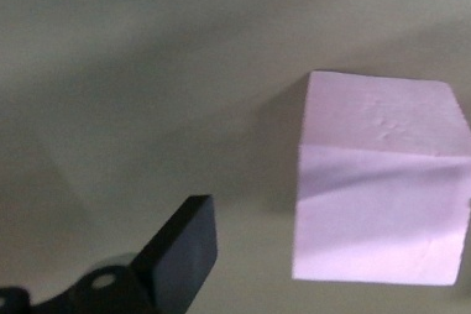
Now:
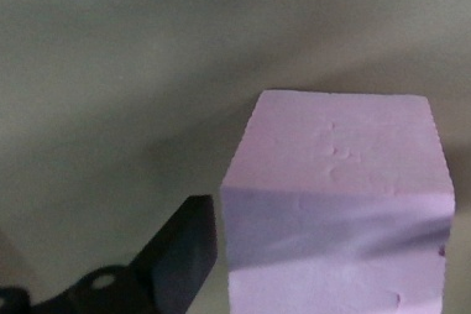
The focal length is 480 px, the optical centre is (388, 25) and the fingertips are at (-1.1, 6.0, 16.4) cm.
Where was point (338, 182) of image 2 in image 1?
[392, 145]
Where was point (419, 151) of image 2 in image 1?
[450, 125]
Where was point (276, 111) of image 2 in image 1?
[327, 89]
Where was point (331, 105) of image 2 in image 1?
[372, 86]
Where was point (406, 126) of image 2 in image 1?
[436, 105]
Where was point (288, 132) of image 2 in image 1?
[341, 106]
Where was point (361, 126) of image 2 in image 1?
[400, 104]
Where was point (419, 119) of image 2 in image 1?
[445, 100]
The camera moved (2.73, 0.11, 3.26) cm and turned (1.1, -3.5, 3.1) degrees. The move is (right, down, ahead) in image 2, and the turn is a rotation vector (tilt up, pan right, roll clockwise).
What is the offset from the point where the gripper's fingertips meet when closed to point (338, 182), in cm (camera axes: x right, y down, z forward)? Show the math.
Match in image 1: (392, 145)
Lens distortion: small
Corrected for the turn = (392, 145) rotated by (-1.1, 3.5, -3.1) degrees = (428, 154)
Shift in x = 428 - 338 = 90 px
Pixels from centre = 428 - 388 = 40 px
Depth = (focal length * move right - pixels from centre * move ahead) / shift = (480 * 2.73 - 40 * 3.26) / 90 = (1310.4 - 130.4) / 90 = 1180 / 90 = 13.1 cm
Right of the camera = (x - centre x) * depth / focal length = (338 - 388) * 13.1 / 480 = -1.4 cm
Down from the camera = (y - centre y) * depth / focal length = (182 - 25) * 13.1 / 480 = 4.3 cm
Offset = (right, down, depth) - fingertips = (-1.4, 4.3, 13.1) - (-1.1, 6.0, 16.4) = (-0.3, -1.7, -3.3) cm
Would the fingertips close on that exact spot? no
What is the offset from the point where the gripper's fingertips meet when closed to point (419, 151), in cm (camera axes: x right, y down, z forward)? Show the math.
Match in image 1: (450, 125)
Lens distortion: small
Corrected for the turn = (450, 125) rotated by (-1.1, 3.5, -3.1) degrees = (486, 131)
Shift in x = 486 - 419 = 67 px
Pixels from centre = 486 - 388 = 98 px
Depth = (focal length * move right - pixels from centre * move ahead) / shift = (480 * 2.73 - 98 * 3.26) / 67 = (1310.4 - 319.48) / 67 = 990.92 / 67 = 14.8 cm
Right of the camera = (x - centre x) * depth / focal length = (419 - 388) * 14.8 / 480 = 1.0 cm
Down from the camera = (y - centre y) * depth / focal length = (151 - 25) * 14.8 / 480 = 3.9 cm
Offset = (right, down, depth) - fingertips = (1.0, 3.9, 14.8) - (-1.1, 6.0, 16.4) = (2.1, -2.1, -1.6) cm
Would the fingertips close on that exact spot? no
